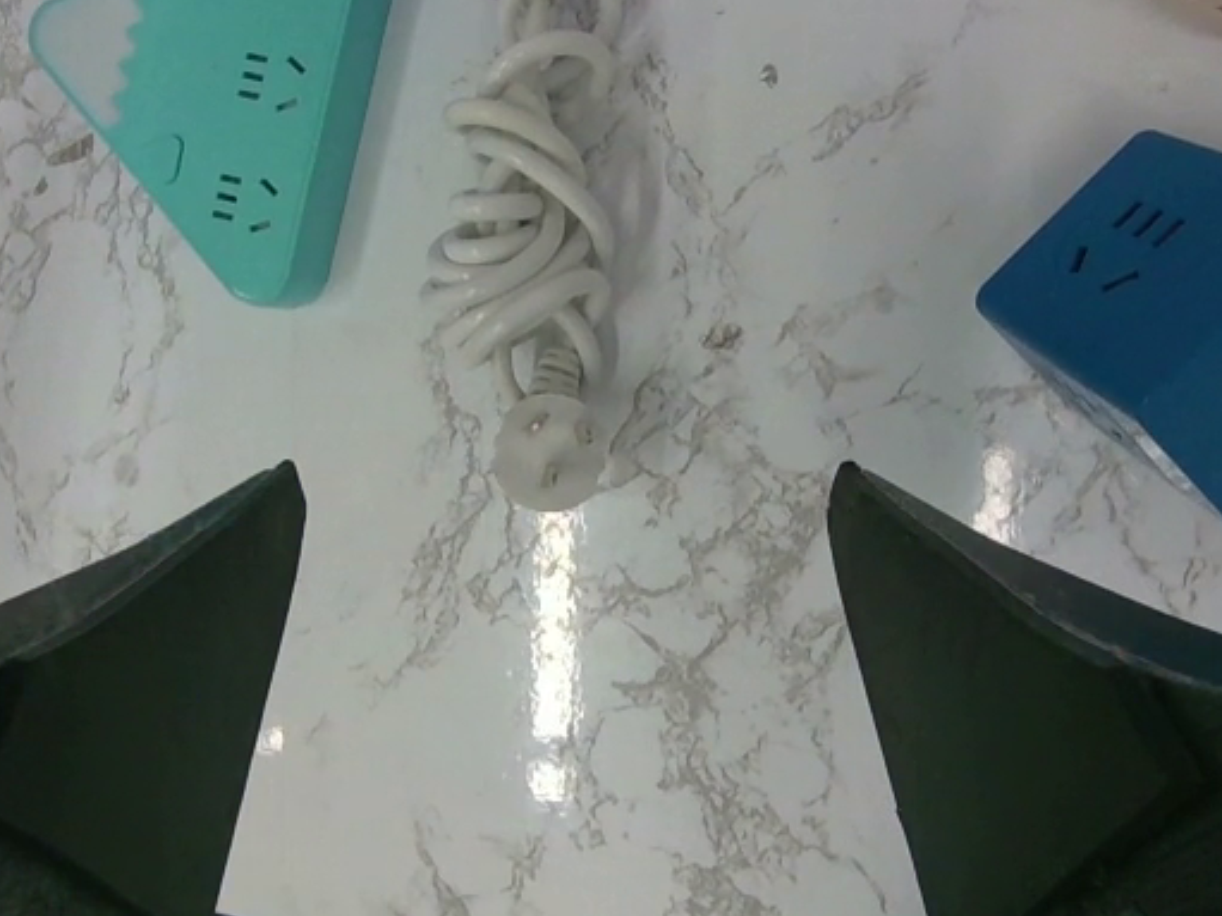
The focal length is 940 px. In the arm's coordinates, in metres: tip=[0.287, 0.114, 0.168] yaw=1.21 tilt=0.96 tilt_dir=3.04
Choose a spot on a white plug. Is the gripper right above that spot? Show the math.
White plug: at (544, 450)
Spot straight below the gripper: (732, 448)
Gap right in the image: about -0.048 m
Gap up in the image: about 0.000 m
Image right, in the arm's axes = (cos(yaw), sin(yaw)) = (cos(1.21), sin(1.21)) = (0.353, 0.936)
Image up, in the arm's axes = (-sin(yaw), cos(yaw)) = (-0.936, 0.353)
Move = gap right * image right + gap up * image up = -0.048 * (0.353, 0.936) + 0.000 * (-0.936, 0.353) = (-0.017, -0.045) m
Goal = tip + move = (0.287, 0.114) + (-0.017, -0.045) = (0.270, 0.069) m
Distance to move = sqrt((-0.017)^2 + (-0.045)^2) = 0.048 m
Lined up (within 0.02 m)? 0.048 >= 0.02, so no
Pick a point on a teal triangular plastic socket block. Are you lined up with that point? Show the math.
Teal triangular plastic socket block: at (233, 72)
Spot straight below the gripper: (732, 448)
Gap right in the image: about -0.160 m
Gap up in the image: about 0.126 m
Image right, in the arm's axes = (cos(yaw), sin(yaw)) = (cos(1.21), sin(1.21)) = (0.353, 0.936)
Image up, in the arm's axes = (-sin(yaw), cos(yaw)) = (-0.936, 0.353)
Move = gap right * image right + gap up * image up = -0.160 * (0.353, 0.936) + 0.126 * (-0.936, 0.353) = (-0.174, -0.105) m
Goal = tip + move = (0.287, 0.114) + (-0.174, -0.105) = (0.113, 0.009) m
Distance to move = sqrt((-0.174)^2 + (-0.105)^2) = 0.203 m
Lined up (within 0.02 m)? 0.203 >= 0.02, so no
